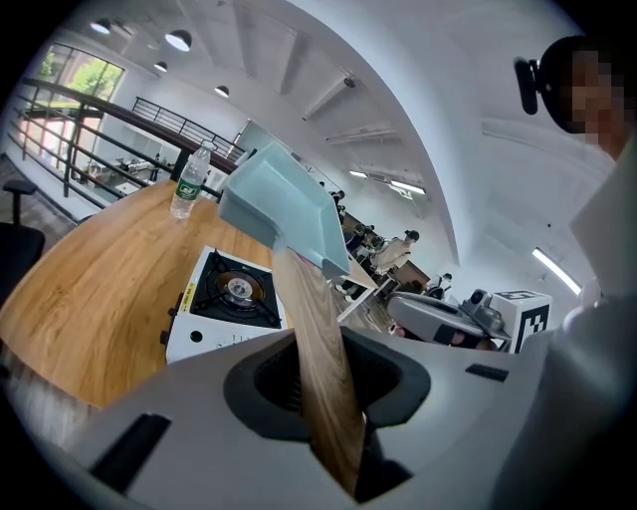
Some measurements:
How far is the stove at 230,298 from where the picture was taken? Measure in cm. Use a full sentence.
Seen from the camera, the stove at 230,298 lies at a depth of 32 cm.
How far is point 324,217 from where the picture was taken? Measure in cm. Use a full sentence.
Seen from the camera, point 324,217 lies at a depth of 25 cm.
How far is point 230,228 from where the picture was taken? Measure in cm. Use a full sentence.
Seen from the camera, point 230,228 lies at a depth of 69 cm.
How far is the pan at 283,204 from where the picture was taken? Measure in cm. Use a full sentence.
Seen from the camera, the pan at 283,204 lies at a depth of 19 cm.
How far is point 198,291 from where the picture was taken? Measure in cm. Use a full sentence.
Seen from the camera, point 198,291 lies at a depth of 27 cm.
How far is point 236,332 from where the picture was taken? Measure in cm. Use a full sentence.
Seen from the camera, point 236,332 lies at a depth of 27 cm.
